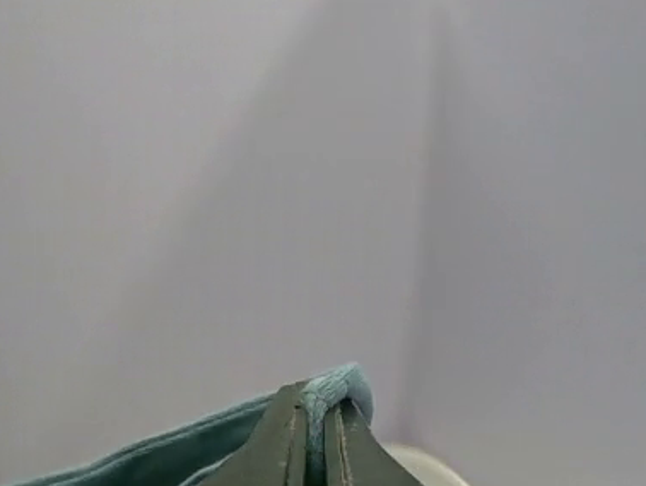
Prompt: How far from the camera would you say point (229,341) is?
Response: roughly 109.0 cm

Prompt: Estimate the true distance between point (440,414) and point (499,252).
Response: roughly 32.8 cm

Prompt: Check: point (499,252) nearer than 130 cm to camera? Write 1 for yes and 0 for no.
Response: 1

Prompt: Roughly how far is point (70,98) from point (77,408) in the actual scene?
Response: roughly 43.1 cm

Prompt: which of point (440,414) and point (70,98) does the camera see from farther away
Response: point (440,414)

